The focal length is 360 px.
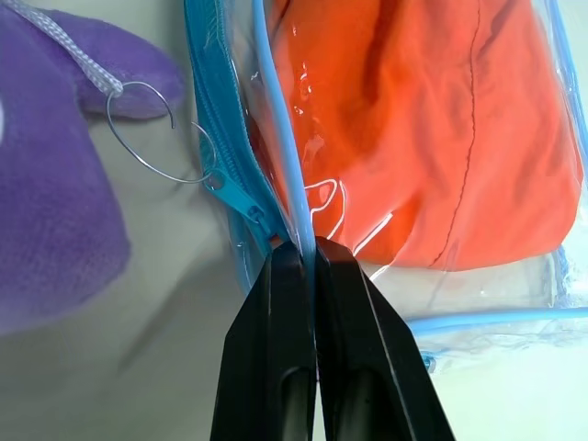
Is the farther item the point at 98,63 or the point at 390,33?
the point at 390,33

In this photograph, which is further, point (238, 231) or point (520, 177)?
point (520, 177)

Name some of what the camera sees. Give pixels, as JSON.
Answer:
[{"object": "thin wire ring", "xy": [147, 128]}]

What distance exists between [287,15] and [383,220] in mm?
76

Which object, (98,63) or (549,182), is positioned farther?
(549,182)

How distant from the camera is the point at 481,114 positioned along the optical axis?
0.152 m

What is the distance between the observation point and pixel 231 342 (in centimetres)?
6.3

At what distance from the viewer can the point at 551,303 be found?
170 mm

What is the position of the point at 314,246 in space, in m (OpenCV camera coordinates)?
(0.006, 0.006, 0.084)

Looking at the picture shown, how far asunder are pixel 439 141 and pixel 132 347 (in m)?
0.127

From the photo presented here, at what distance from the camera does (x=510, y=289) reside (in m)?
0.160

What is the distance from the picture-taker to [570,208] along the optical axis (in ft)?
0.536

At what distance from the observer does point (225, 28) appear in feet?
0.340

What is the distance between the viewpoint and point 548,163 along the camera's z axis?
6.46 inches

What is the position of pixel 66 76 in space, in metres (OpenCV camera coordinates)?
(-0.057, -0.037, 0.092)

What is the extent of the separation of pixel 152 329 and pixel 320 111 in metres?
0.086

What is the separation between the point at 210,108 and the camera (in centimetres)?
10.3

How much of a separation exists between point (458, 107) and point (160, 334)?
140mm
